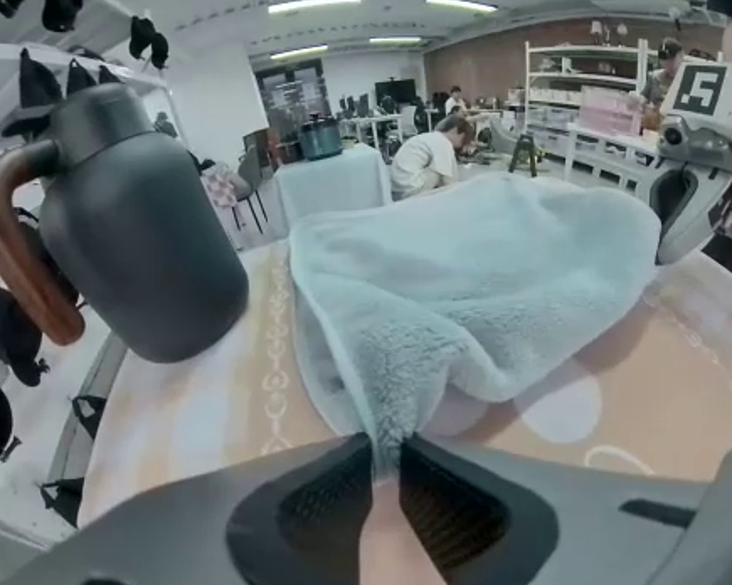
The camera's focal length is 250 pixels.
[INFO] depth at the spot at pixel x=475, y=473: 2.4 in
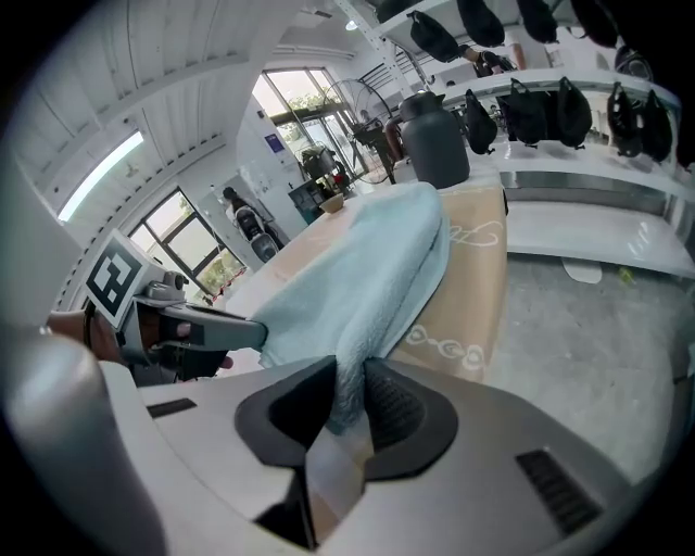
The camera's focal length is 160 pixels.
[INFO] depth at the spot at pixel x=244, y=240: 98.7 in
